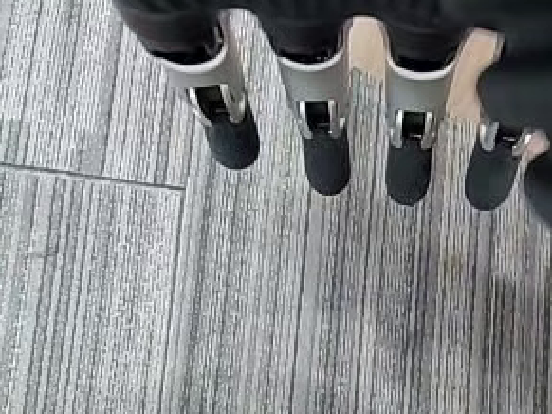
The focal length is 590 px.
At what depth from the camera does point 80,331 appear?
1.610 feet

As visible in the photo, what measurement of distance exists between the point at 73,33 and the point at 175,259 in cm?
20.3

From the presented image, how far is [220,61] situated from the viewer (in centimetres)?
15.8

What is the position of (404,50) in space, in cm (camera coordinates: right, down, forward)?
(2.8, -3.3, 13.4)

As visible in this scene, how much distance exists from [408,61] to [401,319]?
14.57 inches

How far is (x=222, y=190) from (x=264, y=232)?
0.049m

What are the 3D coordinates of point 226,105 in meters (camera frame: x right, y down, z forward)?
(-0.013, -0.027, 0.177)

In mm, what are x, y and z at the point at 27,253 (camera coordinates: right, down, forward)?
(-196, 41, 509)

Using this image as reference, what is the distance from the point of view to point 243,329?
48.4cm

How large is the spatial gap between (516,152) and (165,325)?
1.260 ft

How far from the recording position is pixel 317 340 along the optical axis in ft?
1.568

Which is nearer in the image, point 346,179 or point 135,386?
point 346,179

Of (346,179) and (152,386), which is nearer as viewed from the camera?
(346,179)

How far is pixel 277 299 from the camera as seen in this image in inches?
19.29

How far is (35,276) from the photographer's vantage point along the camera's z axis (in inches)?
19.84

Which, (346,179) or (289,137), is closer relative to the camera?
(346,179)

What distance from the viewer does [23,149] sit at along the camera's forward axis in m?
0.530

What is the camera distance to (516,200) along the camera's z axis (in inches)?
20.20

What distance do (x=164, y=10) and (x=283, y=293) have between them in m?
0.409

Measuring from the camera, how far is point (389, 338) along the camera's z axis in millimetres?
476

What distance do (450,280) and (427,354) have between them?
68 millimetres
